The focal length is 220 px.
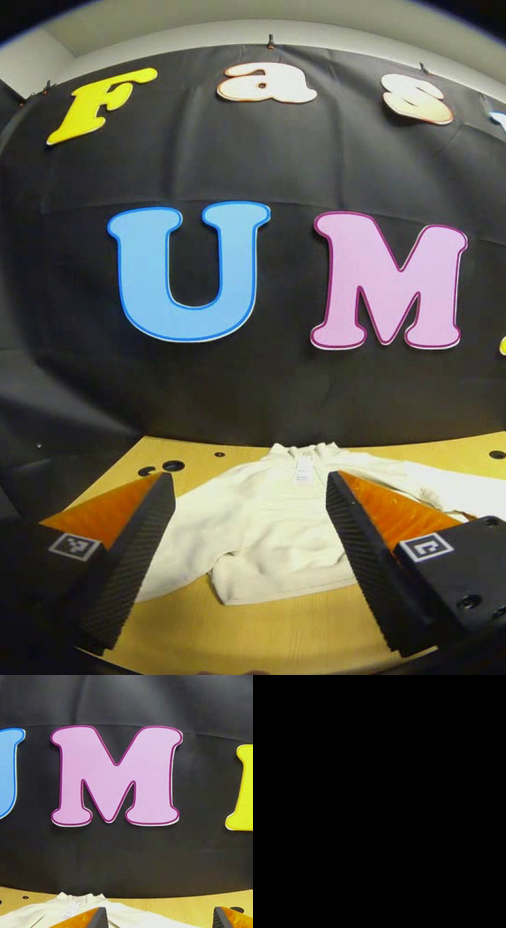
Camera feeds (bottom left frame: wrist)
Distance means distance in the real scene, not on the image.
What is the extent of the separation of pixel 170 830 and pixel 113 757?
281mm

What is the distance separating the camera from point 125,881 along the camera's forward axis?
25.28 inches

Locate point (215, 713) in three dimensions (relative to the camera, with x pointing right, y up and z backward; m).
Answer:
(0.256, 0.311, -0.549)

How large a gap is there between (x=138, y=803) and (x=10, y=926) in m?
0.557

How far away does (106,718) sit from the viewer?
54.9 cm

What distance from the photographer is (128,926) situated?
18.78 inches

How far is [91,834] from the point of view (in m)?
0.591

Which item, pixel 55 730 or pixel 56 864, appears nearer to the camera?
pixel 55 730

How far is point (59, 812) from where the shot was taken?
0.564m

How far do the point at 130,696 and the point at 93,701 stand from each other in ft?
0.355

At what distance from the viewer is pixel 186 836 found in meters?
0.590

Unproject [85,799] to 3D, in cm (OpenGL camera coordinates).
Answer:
(-11.3, 0.6, -56.8)

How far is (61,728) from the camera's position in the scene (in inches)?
21.46

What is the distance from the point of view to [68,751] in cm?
55.0

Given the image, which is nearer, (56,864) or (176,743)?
(176,743)

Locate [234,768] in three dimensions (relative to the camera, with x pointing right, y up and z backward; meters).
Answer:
(0.319, 0.117, -0.562)

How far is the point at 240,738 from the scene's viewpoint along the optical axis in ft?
1.816

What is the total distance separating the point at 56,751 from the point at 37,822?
239mm

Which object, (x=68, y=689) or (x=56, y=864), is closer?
(x=68, y=689)

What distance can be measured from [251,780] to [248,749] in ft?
0.366

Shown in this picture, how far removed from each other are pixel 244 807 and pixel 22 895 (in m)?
0.857
